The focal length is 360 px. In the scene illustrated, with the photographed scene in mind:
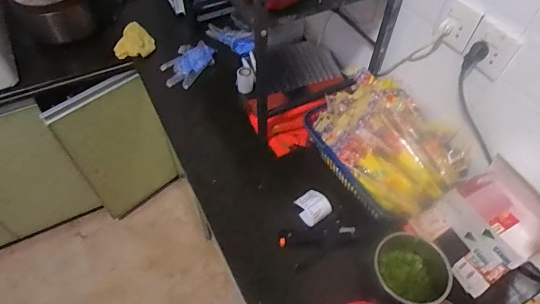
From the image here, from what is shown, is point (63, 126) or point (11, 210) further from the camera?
point (11, 210)

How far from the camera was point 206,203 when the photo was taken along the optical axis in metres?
0.863

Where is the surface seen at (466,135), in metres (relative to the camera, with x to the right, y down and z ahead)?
(0.444, -0.038, 0.809)

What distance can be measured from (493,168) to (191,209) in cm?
125.7

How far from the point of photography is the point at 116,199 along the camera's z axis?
5.276ft

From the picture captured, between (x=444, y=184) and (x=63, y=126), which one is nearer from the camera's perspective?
(x=444, y=184)

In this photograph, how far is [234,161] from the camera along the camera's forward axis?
931 millimetres

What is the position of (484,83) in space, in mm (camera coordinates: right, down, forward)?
(423, -135, 704)

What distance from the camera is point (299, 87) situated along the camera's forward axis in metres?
1.048

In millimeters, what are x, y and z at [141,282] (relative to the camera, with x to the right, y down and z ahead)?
(-550, 558, 1535)

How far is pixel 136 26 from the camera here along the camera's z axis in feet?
3.849

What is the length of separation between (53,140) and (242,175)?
2.583ft

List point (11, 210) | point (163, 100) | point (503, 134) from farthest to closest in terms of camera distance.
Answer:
point (11, 210) > point (163, 100) > point (503, 134)

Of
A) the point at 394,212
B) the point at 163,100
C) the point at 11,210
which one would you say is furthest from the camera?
the point at 11,210

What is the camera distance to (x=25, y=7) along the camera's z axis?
40.88 inches

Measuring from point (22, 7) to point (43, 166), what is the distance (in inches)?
22.88

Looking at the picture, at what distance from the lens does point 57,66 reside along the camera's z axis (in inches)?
47.11

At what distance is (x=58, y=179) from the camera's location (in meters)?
1.432

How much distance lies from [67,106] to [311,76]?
788 millimetres

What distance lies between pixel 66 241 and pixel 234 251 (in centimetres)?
115.7

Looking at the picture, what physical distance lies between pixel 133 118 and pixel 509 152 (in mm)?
1202

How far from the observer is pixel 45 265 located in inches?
60.40

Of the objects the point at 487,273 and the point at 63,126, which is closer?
the point at 487,273
